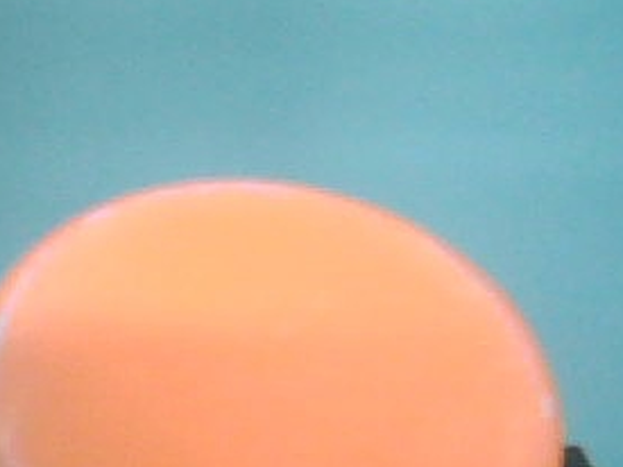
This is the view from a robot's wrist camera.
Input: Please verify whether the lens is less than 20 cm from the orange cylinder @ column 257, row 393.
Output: yep
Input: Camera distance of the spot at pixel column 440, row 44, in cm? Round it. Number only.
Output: 159
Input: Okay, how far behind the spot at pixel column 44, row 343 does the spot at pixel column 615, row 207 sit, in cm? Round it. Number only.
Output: 136
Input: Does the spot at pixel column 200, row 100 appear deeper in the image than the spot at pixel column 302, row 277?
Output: yep
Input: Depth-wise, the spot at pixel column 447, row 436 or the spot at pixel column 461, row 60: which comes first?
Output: spot at pixel column 447, row 436
